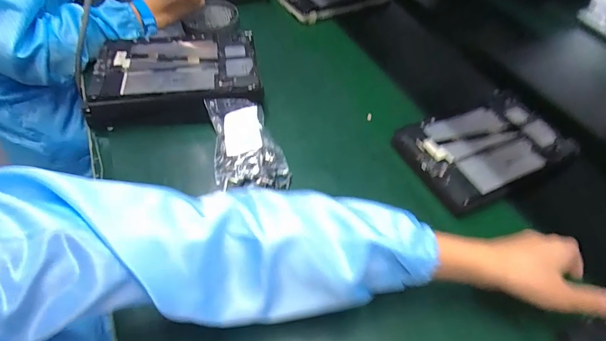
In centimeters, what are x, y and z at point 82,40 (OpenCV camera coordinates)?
(-36.6, -21.5, 58.6)

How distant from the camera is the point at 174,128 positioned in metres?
0.538

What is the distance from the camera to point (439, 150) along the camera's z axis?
1.650 ft

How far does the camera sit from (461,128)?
547 millimetres

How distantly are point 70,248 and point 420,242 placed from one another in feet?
0.844

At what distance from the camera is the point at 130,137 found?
0.541 meters

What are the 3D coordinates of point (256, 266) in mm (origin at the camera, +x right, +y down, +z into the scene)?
(-35, 72, 267)

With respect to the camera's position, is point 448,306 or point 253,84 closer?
point 448,306

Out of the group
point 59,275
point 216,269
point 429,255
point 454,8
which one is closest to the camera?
point 59,275

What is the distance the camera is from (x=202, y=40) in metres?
0.600

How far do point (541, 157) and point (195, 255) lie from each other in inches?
19.92

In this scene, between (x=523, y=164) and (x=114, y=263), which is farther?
(x=523, y=164)

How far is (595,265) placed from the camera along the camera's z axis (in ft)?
1.494

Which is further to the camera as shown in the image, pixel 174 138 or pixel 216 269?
pixel 174 138

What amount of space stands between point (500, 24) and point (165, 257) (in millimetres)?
1014

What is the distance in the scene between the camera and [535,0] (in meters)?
0.874

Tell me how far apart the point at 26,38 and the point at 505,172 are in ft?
2.406

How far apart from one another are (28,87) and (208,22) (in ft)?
1.165

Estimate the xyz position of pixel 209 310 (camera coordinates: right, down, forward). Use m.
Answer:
(-0.071, 0.105, 0.267)

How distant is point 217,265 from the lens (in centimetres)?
25.8

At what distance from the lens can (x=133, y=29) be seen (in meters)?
0.625

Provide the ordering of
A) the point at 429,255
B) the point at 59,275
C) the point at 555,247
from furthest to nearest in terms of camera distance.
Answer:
the point at 555,247
the point at 429,255
the point at 59,275

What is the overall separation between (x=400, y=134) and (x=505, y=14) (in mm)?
637
